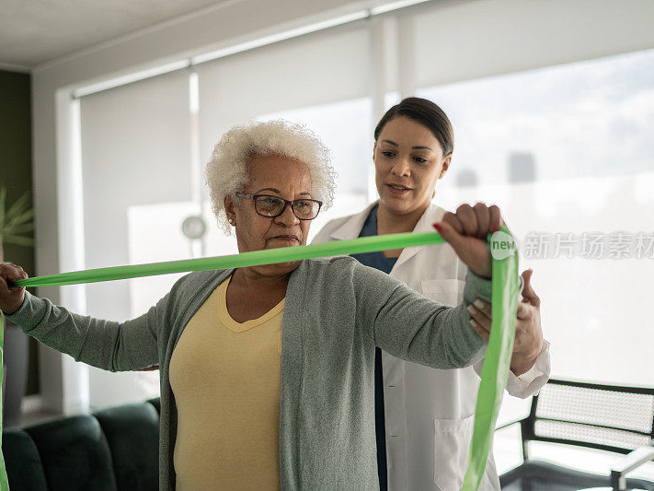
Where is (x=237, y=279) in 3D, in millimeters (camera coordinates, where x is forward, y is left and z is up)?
(1420, 200, -76)

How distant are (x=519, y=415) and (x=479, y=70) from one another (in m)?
1.97

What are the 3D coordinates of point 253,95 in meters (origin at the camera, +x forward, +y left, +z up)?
(4.67, 0.54, 1.10)

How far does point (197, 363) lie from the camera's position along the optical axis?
1300 mm

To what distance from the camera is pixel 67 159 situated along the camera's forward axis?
19.9ft

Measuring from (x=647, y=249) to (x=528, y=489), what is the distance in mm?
1309

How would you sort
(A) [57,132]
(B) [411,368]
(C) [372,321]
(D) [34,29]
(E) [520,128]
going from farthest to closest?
(A) [57,132]
(D) [34,29]
(E) [520,128]
(B) [411,368]
(C) [372,321]

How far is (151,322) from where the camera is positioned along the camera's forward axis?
60.0 inches

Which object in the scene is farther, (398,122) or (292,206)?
(398,122)

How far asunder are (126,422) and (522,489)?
1596mm

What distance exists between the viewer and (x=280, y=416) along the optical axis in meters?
1.19

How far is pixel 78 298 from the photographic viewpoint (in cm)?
596

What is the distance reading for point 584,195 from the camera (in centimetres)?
324

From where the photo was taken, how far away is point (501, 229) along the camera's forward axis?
98cm

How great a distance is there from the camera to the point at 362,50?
4.05 meters

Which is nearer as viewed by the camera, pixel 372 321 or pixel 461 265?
pixel 372 321

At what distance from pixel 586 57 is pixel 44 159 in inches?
198

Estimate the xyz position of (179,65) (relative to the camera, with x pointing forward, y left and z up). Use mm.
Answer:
(5155, 1196, 1458)

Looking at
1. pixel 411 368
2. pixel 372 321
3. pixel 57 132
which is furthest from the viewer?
pixel 57 132

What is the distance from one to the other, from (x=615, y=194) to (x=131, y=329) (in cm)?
253

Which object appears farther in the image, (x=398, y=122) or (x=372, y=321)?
(x=398, y=122)

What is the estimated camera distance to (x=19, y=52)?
18.9 ft

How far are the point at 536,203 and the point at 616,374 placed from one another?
966mm
